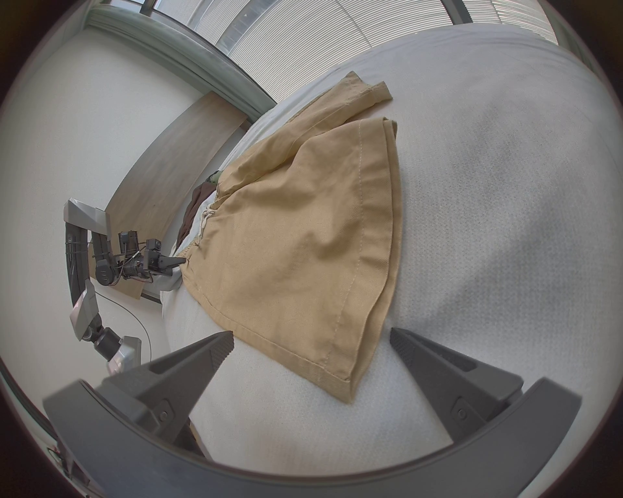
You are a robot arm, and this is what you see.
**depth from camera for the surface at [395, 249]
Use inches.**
3.3 inches

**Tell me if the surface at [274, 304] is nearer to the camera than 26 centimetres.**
Yes

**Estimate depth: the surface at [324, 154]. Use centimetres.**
13.9 centimetres

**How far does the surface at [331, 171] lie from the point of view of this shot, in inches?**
5.3 inches

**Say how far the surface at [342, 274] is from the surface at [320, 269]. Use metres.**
0.019 metres

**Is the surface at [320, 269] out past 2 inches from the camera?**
Yes

